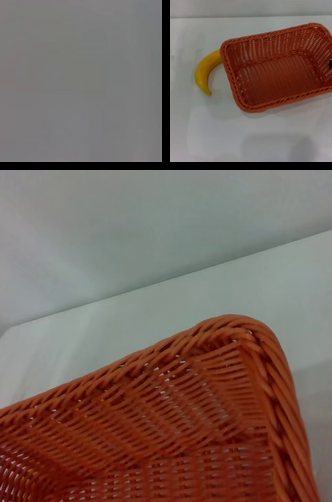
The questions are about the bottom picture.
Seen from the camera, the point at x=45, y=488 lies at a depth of 42 cm.
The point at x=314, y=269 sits 41 cm from the camera.
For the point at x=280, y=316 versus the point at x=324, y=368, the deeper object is the point at x=280, y=316.
